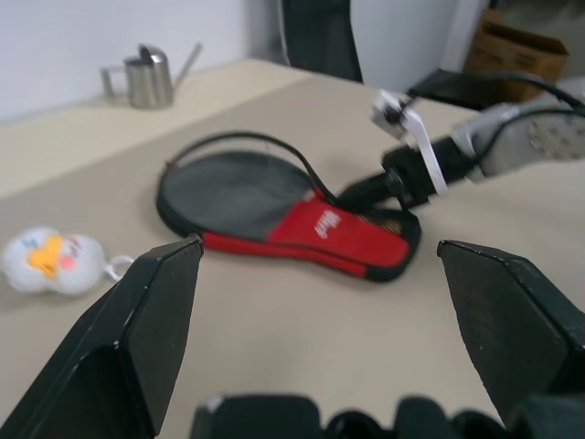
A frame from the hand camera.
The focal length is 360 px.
distance from camera to pixel (x=49, y=253) (cm): 27
pixel (x=143, y=111) distance from viewpoint (cm): 60
point-to-point distance pixel (x=390, y=173)–pixel (x=143, y=111) (cm): 45
